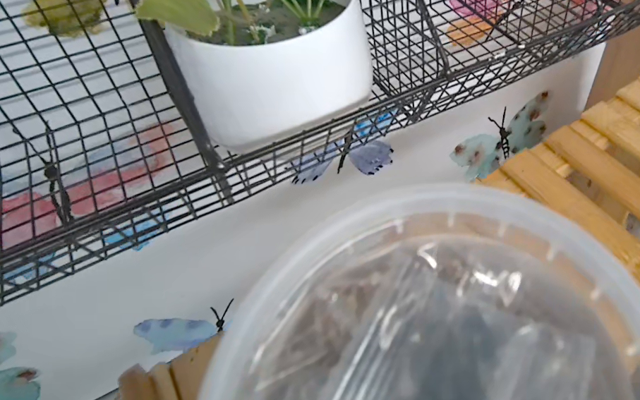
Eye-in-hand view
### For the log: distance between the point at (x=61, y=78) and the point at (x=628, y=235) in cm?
around 33.4 centimeters

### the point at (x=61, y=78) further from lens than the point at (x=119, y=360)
no

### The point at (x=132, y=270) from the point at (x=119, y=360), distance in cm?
around 9.6 centimeters

